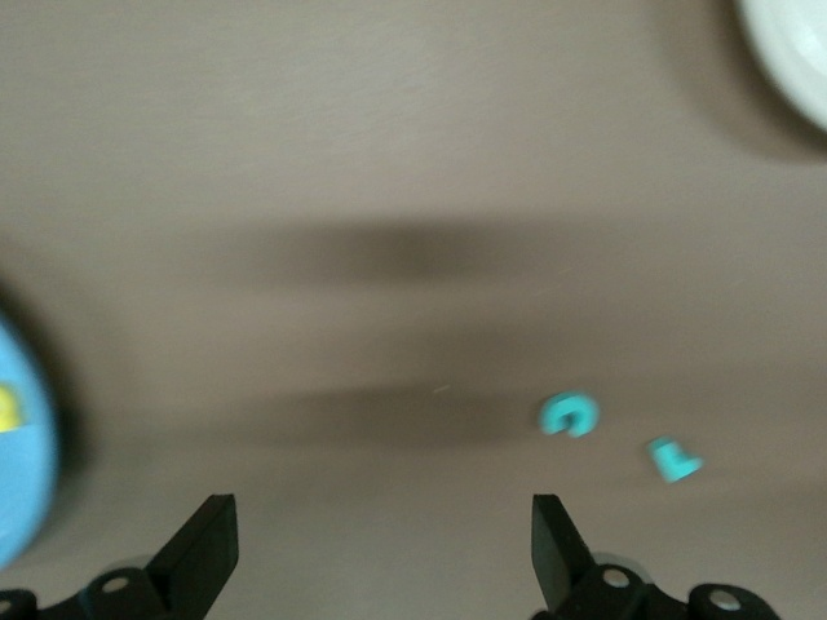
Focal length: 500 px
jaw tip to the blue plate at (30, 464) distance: 189 mm
